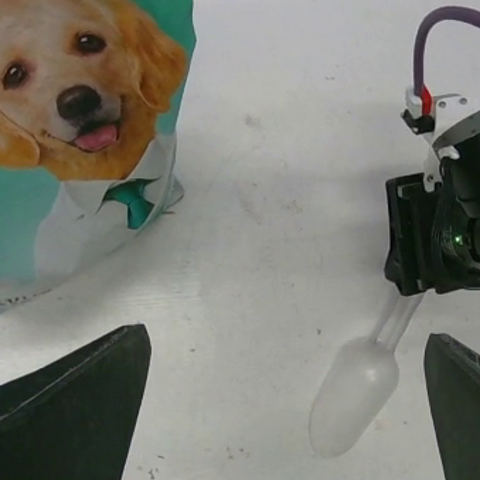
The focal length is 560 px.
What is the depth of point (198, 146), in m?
0.548
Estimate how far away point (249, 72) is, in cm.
57.6
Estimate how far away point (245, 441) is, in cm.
51.4
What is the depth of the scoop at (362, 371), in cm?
57.7
